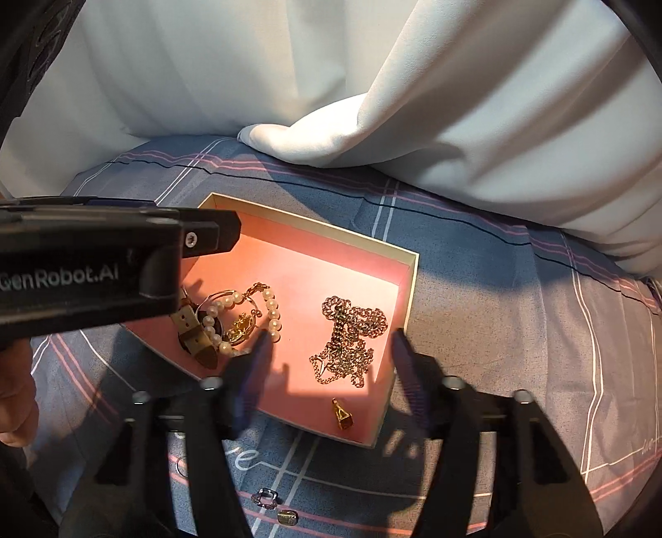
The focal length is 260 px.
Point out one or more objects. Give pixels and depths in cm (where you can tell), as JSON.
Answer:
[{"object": "pink floor", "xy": [296, 303], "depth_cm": 21.3}, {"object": "rose-gold chain", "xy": [348, 335]}, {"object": "small gold ring", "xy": [342, 416]}]

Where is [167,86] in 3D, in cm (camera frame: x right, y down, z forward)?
(-25.4, -28.1, 25.9)

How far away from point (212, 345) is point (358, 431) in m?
0.116

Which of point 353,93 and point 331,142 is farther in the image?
point 353,93

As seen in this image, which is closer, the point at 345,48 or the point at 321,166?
the point at 345,48

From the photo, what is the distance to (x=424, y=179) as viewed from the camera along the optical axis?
26.6 cm

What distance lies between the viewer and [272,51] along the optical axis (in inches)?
8.77

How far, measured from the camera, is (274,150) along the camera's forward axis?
0.258 m

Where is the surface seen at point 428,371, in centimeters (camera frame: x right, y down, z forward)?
(3.7, 4.0, 8.7)

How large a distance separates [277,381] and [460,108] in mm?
249

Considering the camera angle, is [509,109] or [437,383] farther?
[509,109]

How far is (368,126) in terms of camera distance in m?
0.152

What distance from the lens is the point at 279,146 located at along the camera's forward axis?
9.74 inches

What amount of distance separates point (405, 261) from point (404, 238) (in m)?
0.064

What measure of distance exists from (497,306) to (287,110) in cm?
35.9

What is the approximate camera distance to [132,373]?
0.498ft

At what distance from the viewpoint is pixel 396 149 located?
23.0cm

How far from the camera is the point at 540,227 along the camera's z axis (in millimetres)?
283
